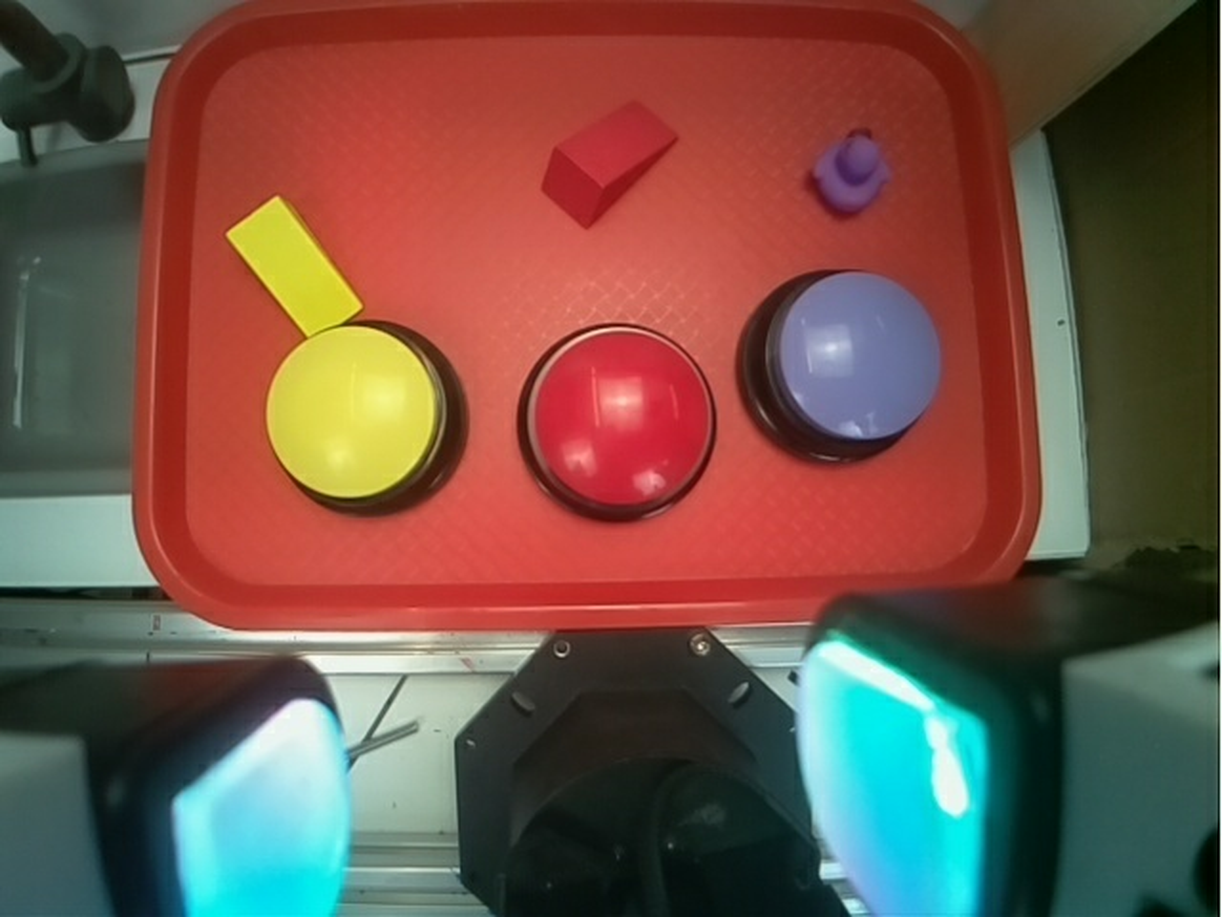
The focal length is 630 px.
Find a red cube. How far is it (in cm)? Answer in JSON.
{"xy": [608, 161], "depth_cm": 27.8}
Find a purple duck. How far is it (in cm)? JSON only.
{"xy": [854, 170], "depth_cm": 27.6}
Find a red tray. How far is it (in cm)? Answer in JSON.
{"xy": [193, 518], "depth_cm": 28.4}
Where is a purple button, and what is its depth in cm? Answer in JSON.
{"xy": [841, 362], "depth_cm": 25.5}
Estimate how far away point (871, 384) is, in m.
0.255
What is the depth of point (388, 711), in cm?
28.2
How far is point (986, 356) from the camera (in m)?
0.291
